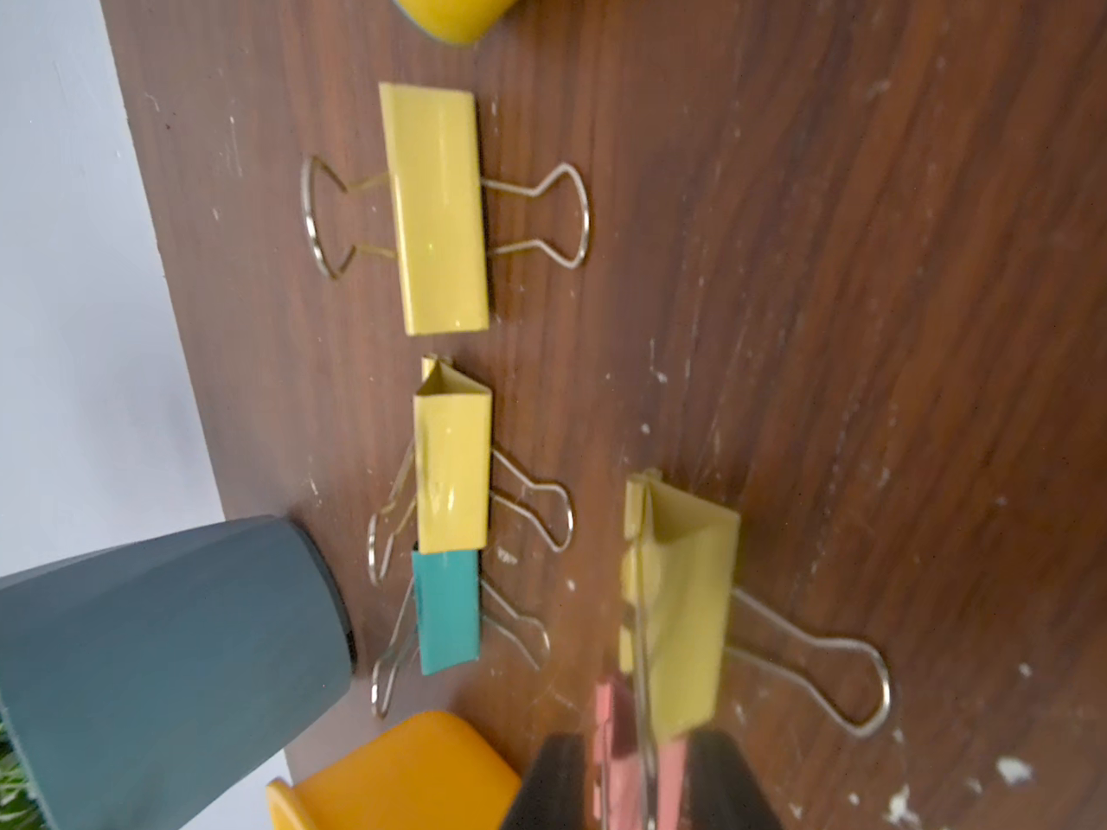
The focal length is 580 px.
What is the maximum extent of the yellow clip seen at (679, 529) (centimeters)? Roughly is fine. 5
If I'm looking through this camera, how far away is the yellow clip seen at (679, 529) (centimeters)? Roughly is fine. 12
